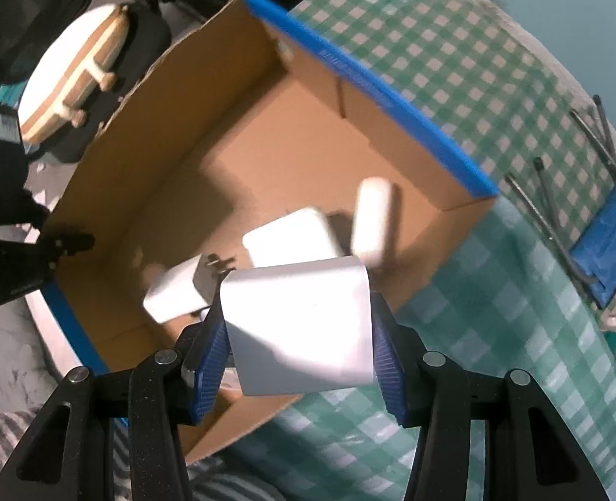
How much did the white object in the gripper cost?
Can't tell from the photo
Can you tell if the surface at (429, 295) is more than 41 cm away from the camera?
no
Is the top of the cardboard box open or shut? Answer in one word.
Open
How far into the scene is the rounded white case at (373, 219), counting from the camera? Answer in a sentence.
It's roughly 22.8 cm from the lens.
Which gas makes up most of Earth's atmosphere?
Nitrogen
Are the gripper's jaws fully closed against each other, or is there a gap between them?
There's a gap, holding an object
